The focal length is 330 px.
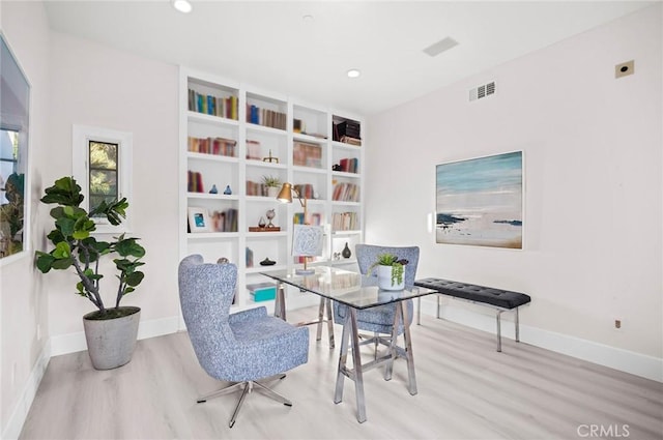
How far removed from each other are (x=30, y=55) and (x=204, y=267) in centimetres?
195

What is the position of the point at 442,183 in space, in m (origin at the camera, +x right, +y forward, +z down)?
(1.35, 4.02, -0.44)

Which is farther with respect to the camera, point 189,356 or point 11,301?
point 189,356

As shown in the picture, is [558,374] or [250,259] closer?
[558,374]

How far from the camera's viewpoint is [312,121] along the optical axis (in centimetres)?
491

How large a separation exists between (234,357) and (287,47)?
274 cm

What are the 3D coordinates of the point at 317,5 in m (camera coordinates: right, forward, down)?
(-0.11, 2.55, -1.65)

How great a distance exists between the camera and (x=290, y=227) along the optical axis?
434cm

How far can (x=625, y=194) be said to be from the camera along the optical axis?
106 inches

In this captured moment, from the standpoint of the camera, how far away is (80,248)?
106 inches

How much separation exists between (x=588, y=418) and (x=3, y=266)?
11.0 feet

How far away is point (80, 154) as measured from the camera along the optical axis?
119 inches

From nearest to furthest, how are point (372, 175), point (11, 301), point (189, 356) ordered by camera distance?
point (11, 301) → point (189, 356) → point (372, 175)

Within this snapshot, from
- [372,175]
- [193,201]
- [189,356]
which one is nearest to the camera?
[189,356]

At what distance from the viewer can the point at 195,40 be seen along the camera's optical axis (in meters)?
3.04

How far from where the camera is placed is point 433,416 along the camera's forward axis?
6.69ft

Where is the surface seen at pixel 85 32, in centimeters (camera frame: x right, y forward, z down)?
(-219, 295, -167)

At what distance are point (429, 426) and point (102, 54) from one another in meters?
4.08

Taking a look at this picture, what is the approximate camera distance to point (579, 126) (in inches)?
116

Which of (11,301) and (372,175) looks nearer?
(11,301)

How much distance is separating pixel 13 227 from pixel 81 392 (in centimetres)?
125

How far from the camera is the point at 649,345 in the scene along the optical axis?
2.56 meters

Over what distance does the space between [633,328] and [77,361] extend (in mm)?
4568
